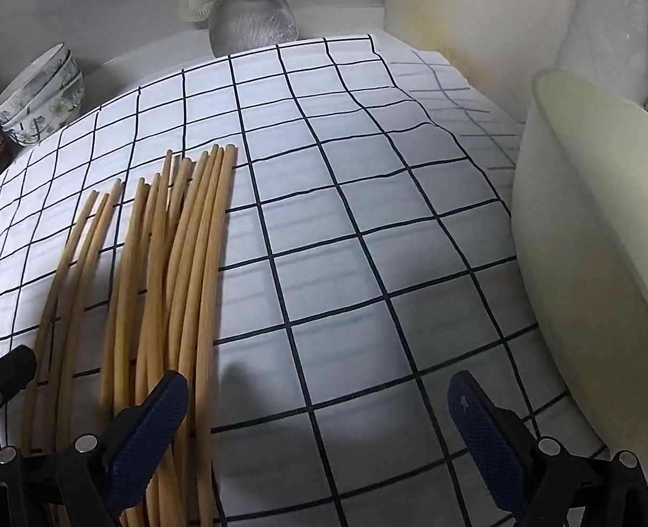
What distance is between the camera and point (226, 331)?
0.468 feet

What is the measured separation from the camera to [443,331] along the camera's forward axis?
0.456ft

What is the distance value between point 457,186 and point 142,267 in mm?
191

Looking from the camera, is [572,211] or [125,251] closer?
[572,211]

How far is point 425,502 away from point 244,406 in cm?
8.5

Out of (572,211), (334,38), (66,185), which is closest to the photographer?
(572,211)

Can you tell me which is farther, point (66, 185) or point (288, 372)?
point (66, 185)

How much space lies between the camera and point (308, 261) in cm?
16.3

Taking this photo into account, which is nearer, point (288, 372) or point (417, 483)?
point (417, 483)

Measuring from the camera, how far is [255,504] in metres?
0.100

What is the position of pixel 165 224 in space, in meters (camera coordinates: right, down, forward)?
(-0.094, -0.025, 0.177)

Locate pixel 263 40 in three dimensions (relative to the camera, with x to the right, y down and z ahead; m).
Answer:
(-0.060, -0.230, 0.273)

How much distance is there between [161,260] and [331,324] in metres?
0.097

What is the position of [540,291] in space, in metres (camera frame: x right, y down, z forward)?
(0.099, 0.011, 0.125)

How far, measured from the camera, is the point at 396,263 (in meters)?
0.160

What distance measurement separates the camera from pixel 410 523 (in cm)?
9.3

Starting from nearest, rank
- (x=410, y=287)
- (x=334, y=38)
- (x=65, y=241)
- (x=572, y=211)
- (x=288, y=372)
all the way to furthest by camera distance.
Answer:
(x=572, y=211) → (x=288, y=372) → (x=410, y=287) → (x=65, y=241) → (x=334, y=38)

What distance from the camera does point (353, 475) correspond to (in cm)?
10.6

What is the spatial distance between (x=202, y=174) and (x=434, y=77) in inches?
9.29

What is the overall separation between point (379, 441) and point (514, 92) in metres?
0.305

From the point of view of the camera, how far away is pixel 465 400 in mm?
91

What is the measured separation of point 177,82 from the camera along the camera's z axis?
10.09 inches

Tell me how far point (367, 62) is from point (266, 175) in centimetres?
17.7
